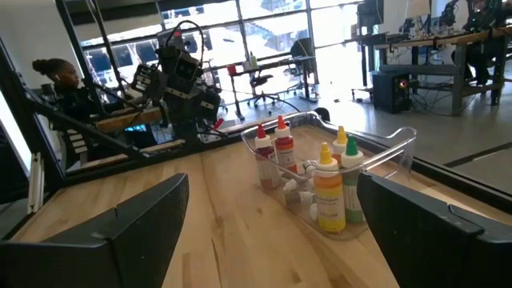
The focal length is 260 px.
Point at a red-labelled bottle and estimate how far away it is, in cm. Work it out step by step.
Location: (267, 168)
Edge pixels: (261, 125), (271, 189)
Size in the image = sqrt((271 - 261)**2 + (189 - 125)**2) = 65 px
Real size ~ 12.1 cm
Depth = focal length * real size / size in the image = 260 * 12.1 / 65 = 48.4 cm
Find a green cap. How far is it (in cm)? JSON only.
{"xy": [353, 151], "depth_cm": 33.4}
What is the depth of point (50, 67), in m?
1.894
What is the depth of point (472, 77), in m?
3.119
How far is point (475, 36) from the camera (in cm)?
273.0
